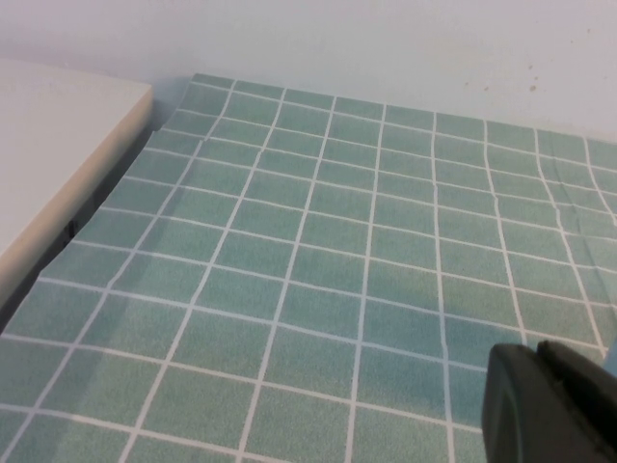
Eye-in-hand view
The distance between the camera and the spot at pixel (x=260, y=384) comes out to 0.31 meters.
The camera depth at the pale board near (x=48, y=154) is 0.44 meters.
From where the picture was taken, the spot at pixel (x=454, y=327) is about 0.36 meters away.
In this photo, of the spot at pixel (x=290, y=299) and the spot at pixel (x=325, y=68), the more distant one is the spot at pixel (x=325, y=68).
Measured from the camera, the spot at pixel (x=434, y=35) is 0.53 meters away.
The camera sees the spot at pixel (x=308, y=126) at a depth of 0.54 meters.
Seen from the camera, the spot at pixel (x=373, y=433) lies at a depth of 0.29 meters.
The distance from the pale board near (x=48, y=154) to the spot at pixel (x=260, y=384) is 0.25 meters.
